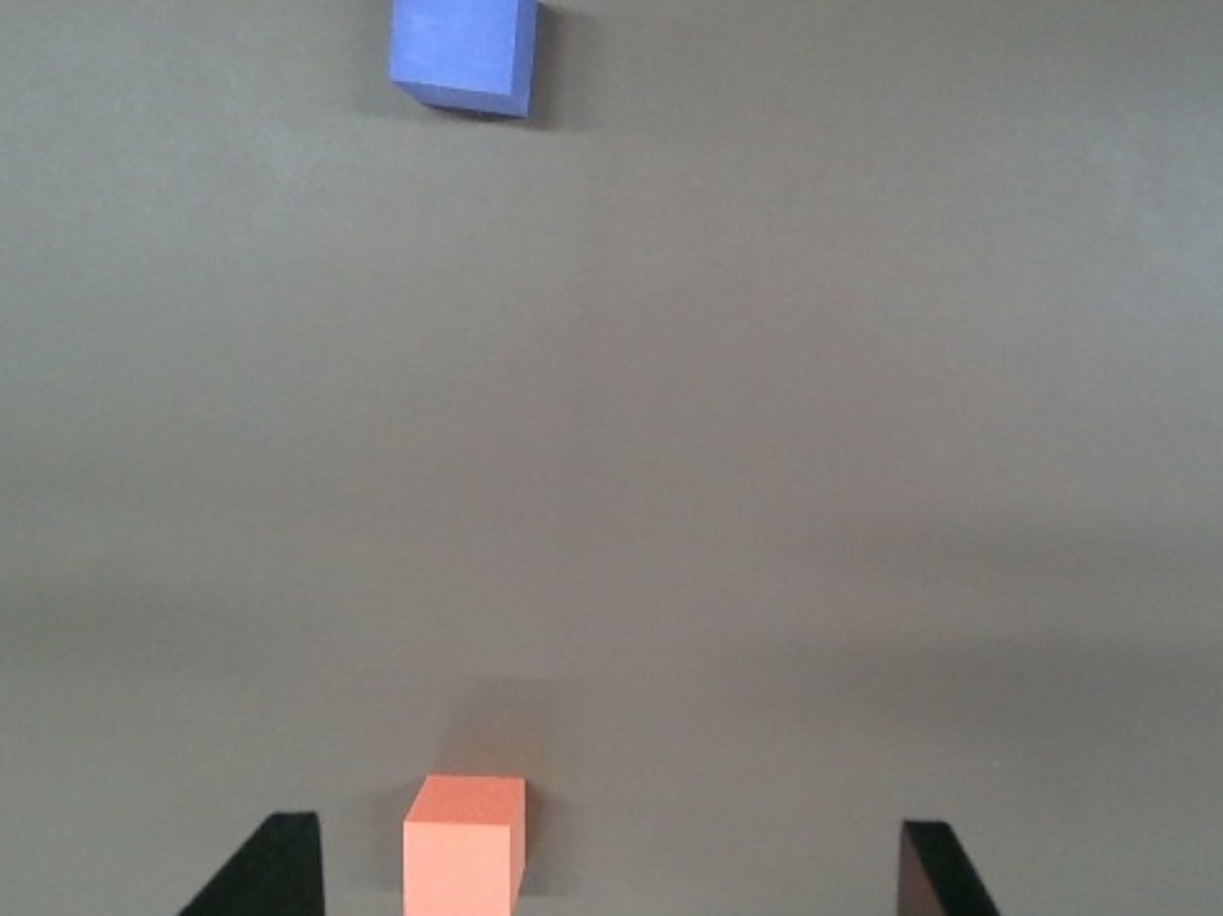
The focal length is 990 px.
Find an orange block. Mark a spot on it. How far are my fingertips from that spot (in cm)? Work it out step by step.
Where the fingertips would meet: pixel (619, 838), depth ≈ 16.4 cm
Orange block: pixel (465, 820), depth ≈ 56.3 cm
Forward = object depth - fingertip depth = 56.3 - 16.4 = 39.9 cm
Right of the fingertips ≈ -11.5 cm
Down from the fingertips ≈ 13.6 cm
Total distance = sqrt(forward^2 + right^2 + down^2) = sqrt(39.9^2 + (-11.5)^2 + 13.6^2) = 43.7 cm
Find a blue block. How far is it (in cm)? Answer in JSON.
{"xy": [465, 8], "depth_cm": 46.8}
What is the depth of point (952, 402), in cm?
57.2
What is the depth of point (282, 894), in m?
0.135
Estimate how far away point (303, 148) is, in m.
0.538
